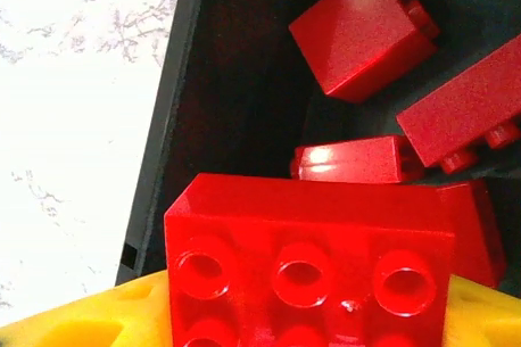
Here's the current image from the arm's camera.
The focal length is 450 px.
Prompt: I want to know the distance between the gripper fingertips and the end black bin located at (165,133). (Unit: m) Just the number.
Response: 0.066

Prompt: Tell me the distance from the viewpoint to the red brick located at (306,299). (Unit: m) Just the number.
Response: 0.069

